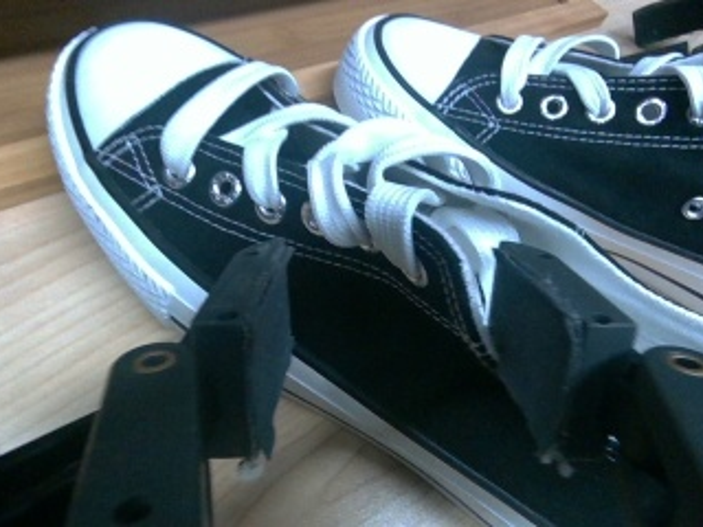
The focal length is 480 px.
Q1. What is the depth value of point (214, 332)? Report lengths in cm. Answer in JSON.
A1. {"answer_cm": 7.2}

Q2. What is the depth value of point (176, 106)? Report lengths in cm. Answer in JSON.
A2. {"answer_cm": 14.2}

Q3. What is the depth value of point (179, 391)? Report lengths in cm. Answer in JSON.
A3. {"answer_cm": 6.4}

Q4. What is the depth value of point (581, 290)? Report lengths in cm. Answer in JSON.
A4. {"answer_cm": 8.2}

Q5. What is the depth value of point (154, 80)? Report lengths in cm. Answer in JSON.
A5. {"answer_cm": 15.1}

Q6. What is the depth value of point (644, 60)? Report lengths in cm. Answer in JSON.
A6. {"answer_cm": 17.2}

